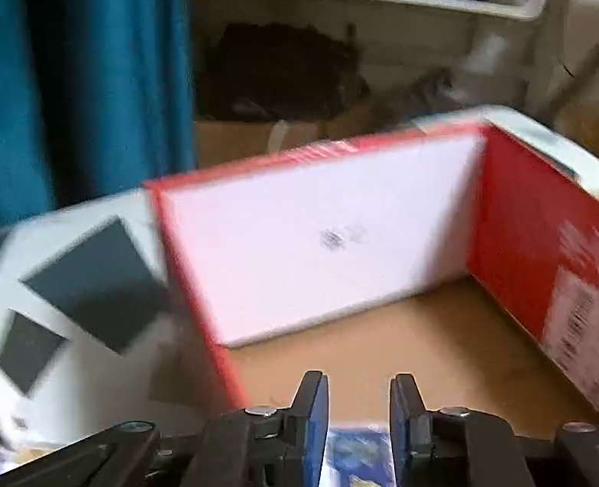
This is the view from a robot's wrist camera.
**Quick one: depth of the point at [99, 406]? Measure in m. Reply in plain English.**
Roughly 0.323 m.

**Quick one: depth of the point at [160, 54]? Measure in m. Reply in plain English.**
Roughly 0.638 m.

**Quick one: depth of the point at [454, 147]? Measure in m. Reply in plain English.**
Roughly 0.348 m.

